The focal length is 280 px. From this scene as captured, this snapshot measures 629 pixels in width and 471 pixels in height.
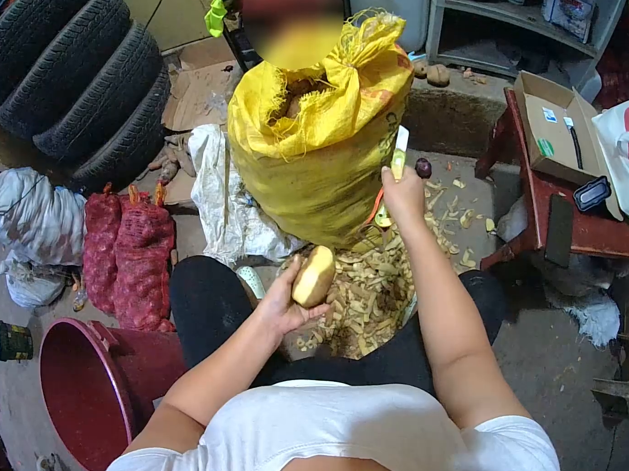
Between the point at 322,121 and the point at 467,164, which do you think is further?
the point at 467,164

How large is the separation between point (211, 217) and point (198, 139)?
0.249 meters

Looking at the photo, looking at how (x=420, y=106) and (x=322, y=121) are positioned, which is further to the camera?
(x=420, y=106)

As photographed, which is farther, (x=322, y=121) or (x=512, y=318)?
(x=512, y=318)

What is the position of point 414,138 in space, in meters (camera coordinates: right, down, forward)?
(0.350, -0.335, 0.890)

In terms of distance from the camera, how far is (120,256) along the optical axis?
0.882 m

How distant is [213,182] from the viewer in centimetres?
75.4

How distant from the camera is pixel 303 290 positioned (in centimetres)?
39.7

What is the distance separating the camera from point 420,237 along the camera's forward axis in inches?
14.88

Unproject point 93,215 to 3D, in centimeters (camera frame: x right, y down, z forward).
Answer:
(-96.7, -9.0, 94.5)

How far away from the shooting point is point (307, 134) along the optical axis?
0.462 metres

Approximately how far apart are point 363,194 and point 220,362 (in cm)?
48.2

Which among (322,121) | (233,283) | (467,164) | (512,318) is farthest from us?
(467,164)

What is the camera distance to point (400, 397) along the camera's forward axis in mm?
241

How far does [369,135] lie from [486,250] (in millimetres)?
610

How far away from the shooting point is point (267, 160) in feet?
1.858

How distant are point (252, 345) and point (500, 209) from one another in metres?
0.941

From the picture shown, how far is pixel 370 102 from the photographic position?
18.68 inches

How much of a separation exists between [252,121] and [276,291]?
36.7 cm

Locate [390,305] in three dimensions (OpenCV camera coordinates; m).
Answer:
(0.235, 0.213, 0.820)

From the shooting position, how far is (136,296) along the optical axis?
0.852m

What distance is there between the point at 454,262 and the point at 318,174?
582 mm

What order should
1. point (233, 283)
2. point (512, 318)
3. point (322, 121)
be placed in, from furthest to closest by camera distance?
point (512, 318), point (233, 283), point (322, 121)
